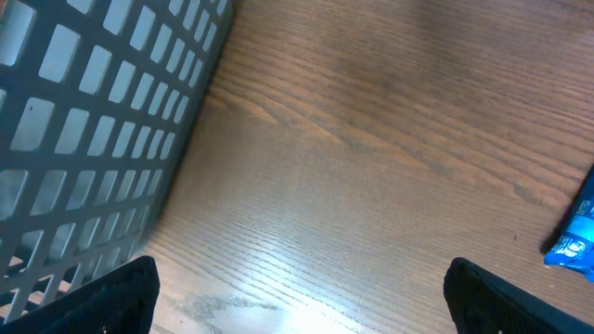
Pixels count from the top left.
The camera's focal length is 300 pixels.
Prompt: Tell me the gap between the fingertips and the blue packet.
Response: about 299 mm

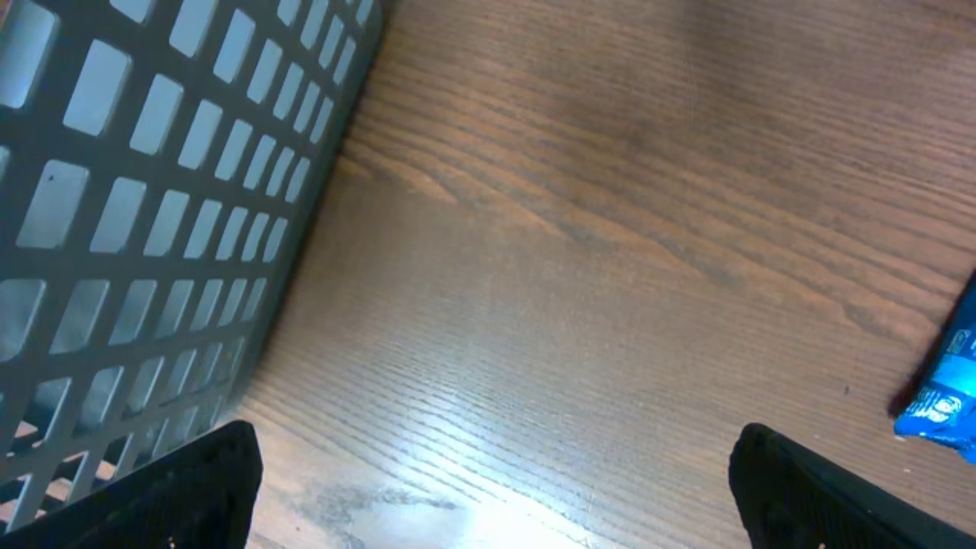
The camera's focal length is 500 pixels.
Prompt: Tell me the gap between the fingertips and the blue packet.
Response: about 299 mm

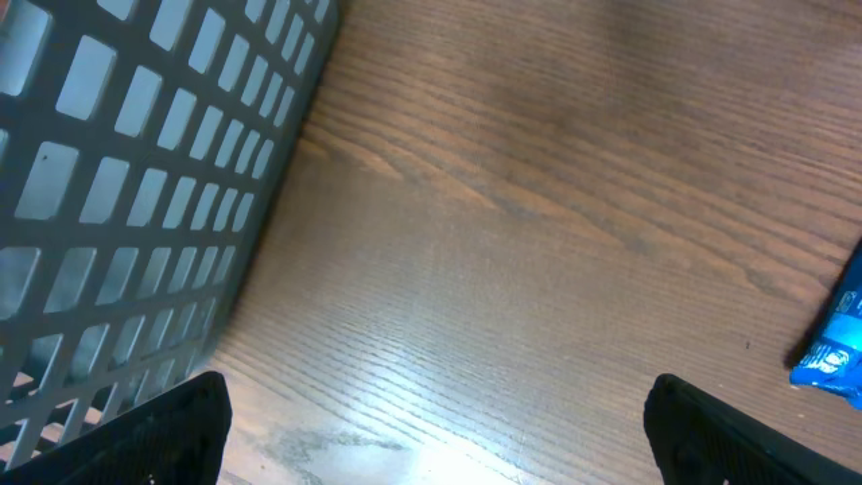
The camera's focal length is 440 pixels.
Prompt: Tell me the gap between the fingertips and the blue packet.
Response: about 299 mm

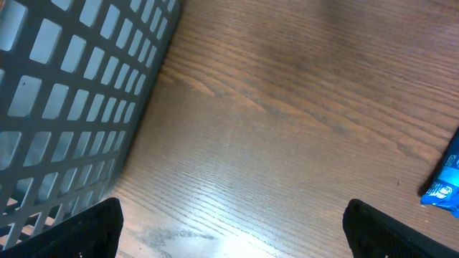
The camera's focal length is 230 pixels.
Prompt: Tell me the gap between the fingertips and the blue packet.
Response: about 299 mm

